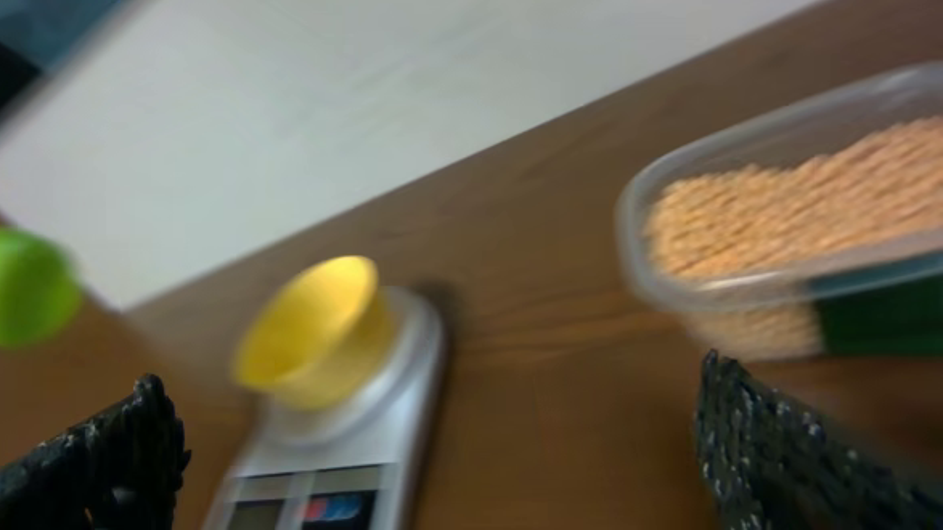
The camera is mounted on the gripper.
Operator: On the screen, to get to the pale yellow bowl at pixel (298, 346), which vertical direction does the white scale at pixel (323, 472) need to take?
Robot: up
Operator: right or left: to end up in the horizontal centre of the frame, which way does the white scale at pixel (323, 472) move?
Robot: right
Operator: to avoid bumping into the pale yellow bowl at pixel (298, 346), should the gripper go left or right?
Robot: right
